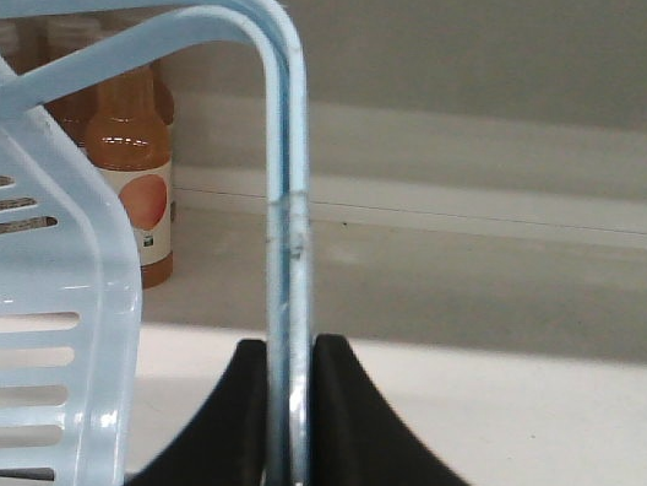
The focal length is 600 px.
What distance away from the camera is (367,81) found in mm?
543

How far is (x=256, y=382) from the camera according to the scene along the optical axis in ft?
0.307

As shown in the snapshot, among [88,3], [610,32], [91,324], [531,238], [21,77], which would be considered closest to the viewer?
[88,3]

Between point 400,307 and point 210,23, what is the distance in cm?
38.6

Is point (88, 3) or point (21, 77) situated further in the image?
point (21, 77)

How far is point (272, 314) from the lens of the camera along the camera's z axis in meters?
0.105

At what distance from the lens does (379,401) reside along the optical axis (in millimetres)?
90

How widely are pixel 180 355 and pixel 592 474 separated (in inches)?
10.33

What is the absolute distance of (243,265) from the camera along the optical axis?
498 mm

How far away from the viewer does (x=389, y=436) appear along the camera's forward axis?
0.080 metres

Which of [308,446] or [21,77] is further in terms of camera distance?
[21,77]

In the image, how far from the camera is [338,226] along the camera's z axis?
1.916ft

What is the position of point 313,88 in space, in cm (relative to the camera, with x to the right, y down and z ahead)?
(-0.9, -14.1, 54.8)

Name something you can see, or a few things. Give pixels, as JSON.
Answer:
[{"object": "basket", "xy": [17, 328]}]

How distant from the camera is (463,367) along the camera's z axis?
0.435 metres

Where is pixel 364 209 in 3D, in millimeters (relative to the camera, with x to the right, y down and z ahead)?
(42, -34, 610)

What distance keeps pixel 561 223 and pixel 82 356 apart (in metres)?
0.534

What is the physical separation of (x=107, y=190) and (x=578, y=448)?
32.3 cm
